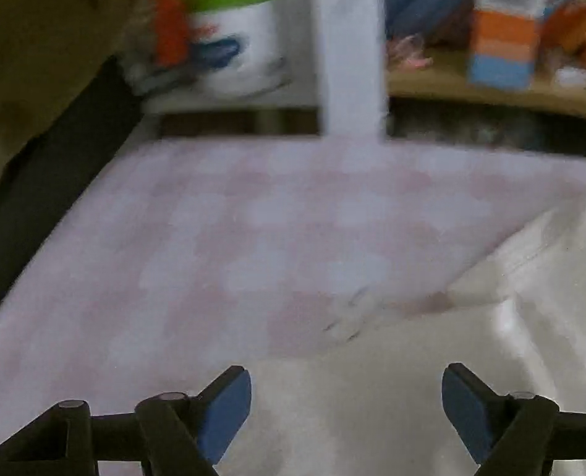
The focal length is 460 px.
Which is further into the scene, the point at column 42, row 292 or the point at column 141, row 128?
point at column 141, row 128
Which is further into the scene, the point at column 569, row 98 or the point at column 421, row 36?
point at column 421, row 36
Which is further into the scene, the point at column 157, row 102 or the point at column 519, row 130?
point at column 157, row 102
